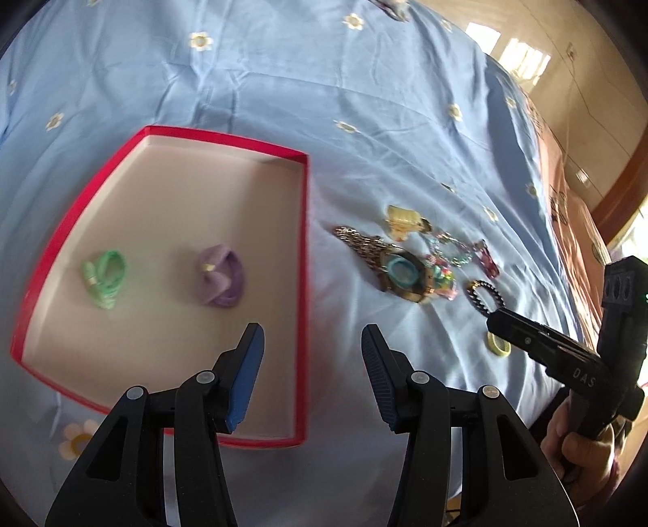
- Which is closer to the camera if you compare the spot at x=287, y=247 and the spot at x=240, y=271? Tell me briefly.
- Going with the spot at x=240, y=271.
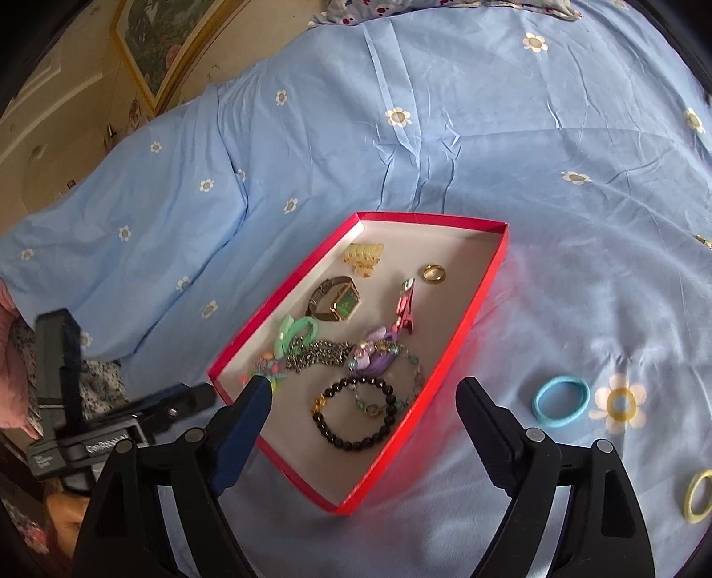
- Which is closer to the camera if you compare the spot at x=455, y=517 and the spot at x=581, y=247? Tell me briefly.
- Going with the spot at x=455, y=517.
